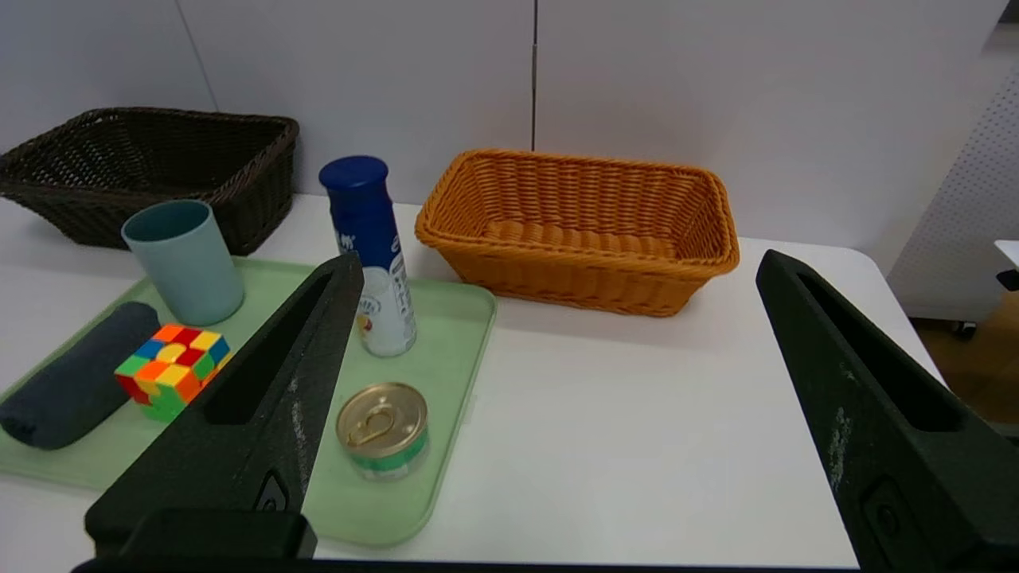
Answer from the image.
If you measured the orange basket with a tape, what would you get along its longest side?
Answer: 288 millimeters
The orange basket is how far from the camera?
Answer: 609 millimeters
